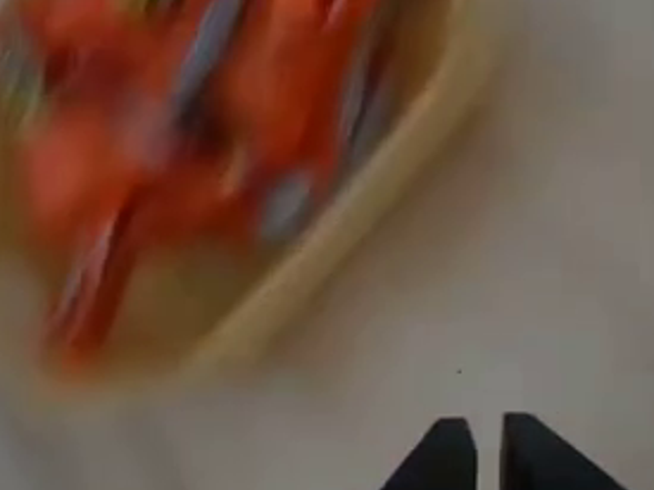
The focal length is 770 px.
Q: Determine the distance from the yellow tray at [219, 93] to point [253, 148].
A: 1.4 cm
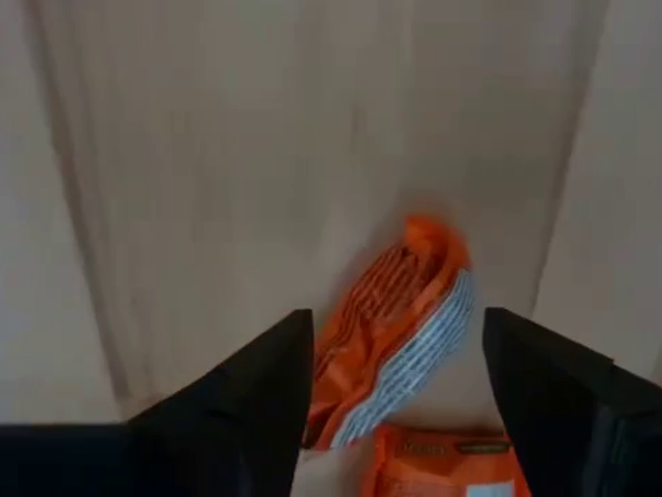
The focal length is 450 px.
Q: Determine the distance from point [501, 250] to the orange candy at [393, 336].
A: 4.1 cm
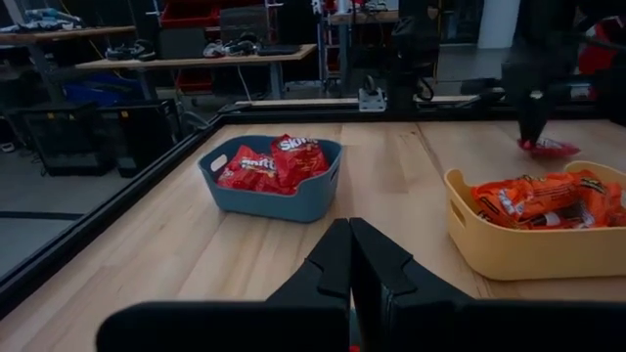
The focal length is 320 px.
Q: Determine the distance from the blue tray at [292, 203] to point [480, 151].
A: 31.9 cm
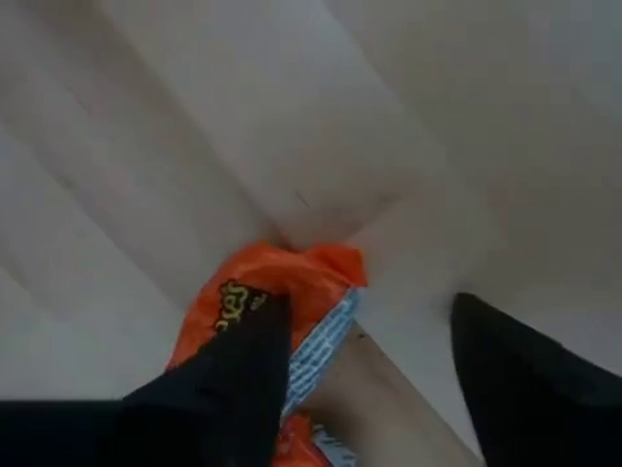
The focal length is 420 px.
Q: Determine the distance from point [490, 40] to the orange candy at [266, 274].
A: 6.8 cm
